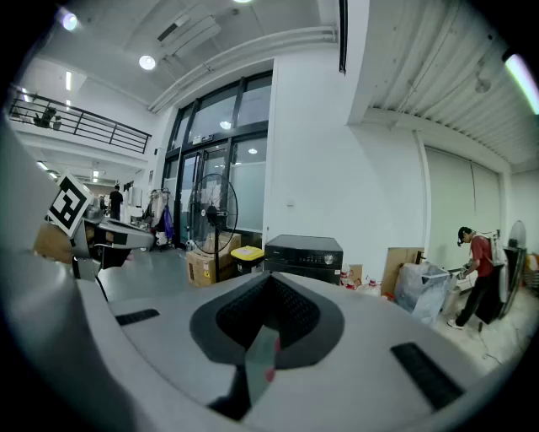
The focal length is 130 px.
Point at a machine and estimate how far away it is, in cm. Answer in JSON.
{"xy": [303, 256], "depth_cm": 88.2}
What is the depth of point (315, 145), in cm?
159.4
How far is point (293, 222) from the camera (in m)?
1.683
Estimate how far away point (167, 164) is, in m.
3.476
